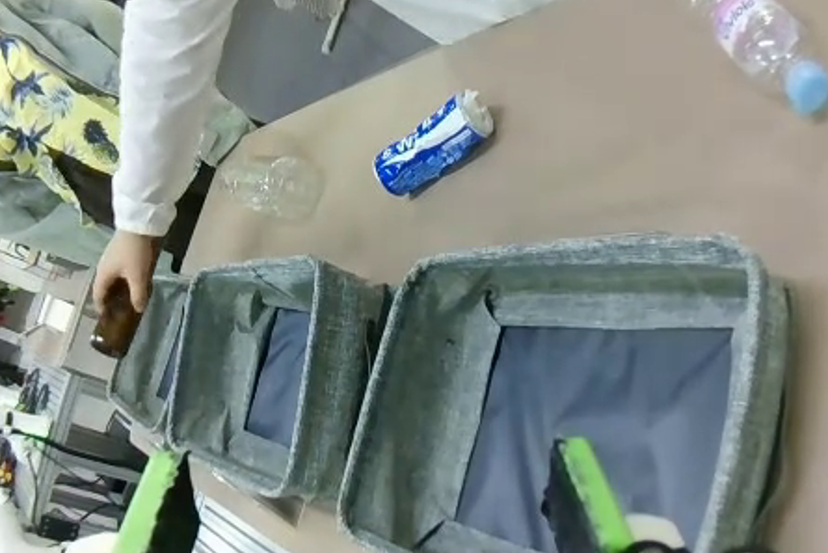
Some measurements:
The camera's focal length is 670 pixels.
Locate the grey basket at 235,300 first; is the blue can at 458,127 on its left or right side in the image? right
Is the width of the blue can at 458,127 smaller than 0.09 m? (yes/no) yes
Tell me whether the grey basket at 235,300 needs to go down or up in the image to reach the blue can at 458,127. up
